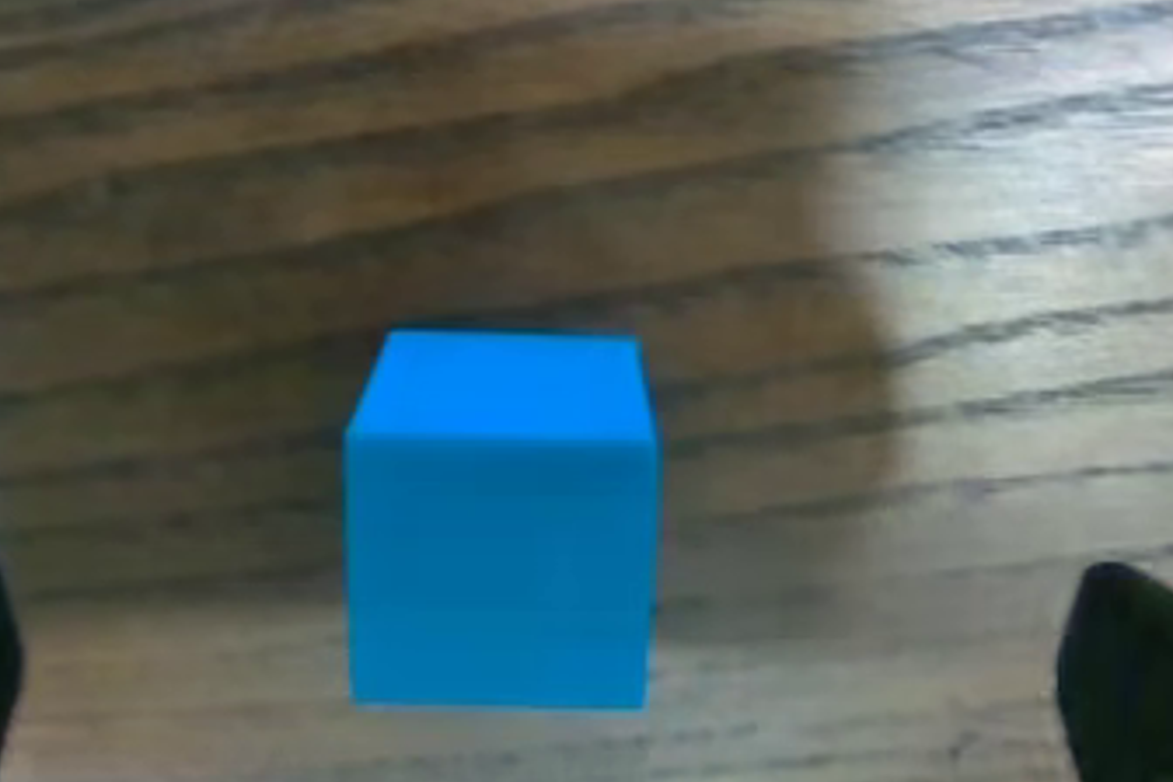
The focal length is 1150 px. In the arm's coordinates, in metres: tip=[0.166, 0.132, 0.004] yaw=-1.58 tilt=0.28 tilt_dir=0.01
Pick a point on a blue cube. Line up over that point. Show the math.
Blue cube: at (497, 518)
Where the gripper would land: (535, 621)
Offset right in the picture ≈ -0.003 m
Offset up in the picture ≈ 0.011 m
Picture right, in the arm's axes = (cos(yaw), sin(yaw)) = (cos(-1.58), sin(-1.58)) = (-0.009, -1.000)
Picture up, in the arm's axes = (-sin(yaw), cos(yaw)) = (1.000, -0.009)
Move = offset right × picture right + offset up × picture up = -0.003 × (-0.009, -1.000) + 0.011 × (1.000, -0.009) = (0.011, 0.003) m
Goal = tip + move = (0.166, 0.132) + (0.011, 0.003) = (0.177, 0.135) m
Length of the move = √(0.011² + 0.003²) = 0.011 m
Lined up to begin with (within 0.02 m)? 0.011 < 0.02, so yes
